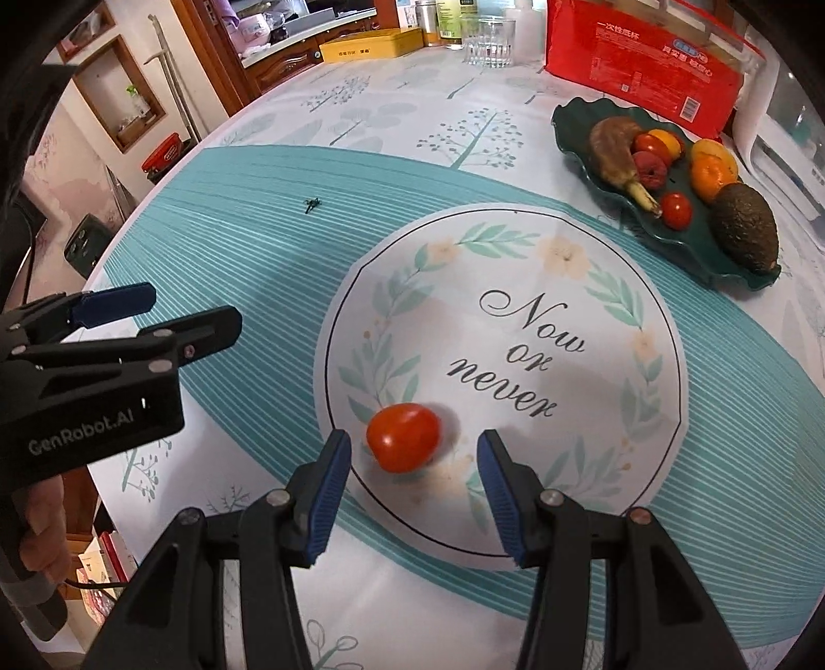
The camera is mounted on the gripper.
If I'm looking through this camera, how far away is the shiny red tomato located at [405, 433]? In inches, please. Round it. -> 5
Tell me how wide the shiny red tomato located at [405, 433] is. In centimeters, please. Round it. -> 3
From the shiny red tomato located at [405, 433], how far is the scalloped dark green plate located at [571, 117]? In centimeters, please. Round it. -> 28
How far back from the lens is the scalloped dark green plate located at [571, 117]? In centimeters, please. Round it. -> 19
